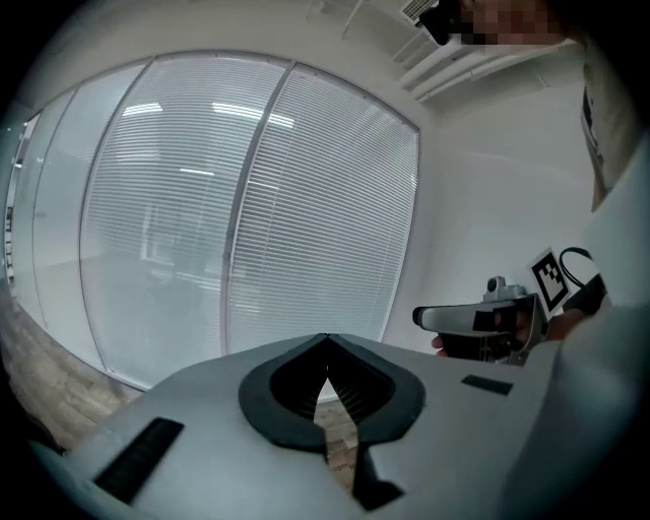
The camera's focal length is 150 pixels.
Query: Camera distance of the spot at [402, 282]?
[A] 21.4 cm
[B] 37.0 cm
[C] 64.0 cm
[D] 110.8 cm
Result: [D] 110.8 cm
Query: I'd like the distance from the camera to the spot at [304, 240].
[A] 82.4 cm
[B] 143.6 cm
Result: [A] 82.4 cm
Query: How much is the distance from the spot at [304, 240] to the spot at [225, 220]?
[A] 8.7 cm
[B] 18.8 cm
[C] 40.9 cm
[D] 4.0 cm
Result: [C] 40.9 cm
Query: So how far away from us is the spot at [376, 300] in this picture?
[A] 41.3 cm
[B] 170.3 cm
[C] 106.2 cm
[D] 66.2 cm
Result: [C] 106.2 cm
Query: Say the depth of the spot at [228, 197].
[A] 16.0 cm
[B] 63.9 cm
[C] 32.0 cm
Result: [B] 63.9 cm
Query: Depth estimate for the spot at [252, 273], please.
[A] 37.3 cm
[B] 9.4 cm
[C] 74.5 cm
[D] 18.7 cm
Result: [C] 74.5 cm
Query: Give me the range from the camera to the spot at [283, 218].
[A] 166.4 cm
[B] 113.3 cm
[C] 244.4 cm
[D] 77.1 cm
Result: [D] 77.1 cm
Query: For this image, determine the depth of the spot at [225, 220].
[A] 93.3 cm
[B] 65.1 cm
[C] 45.5 cm
Result: [B] 65.1 cm
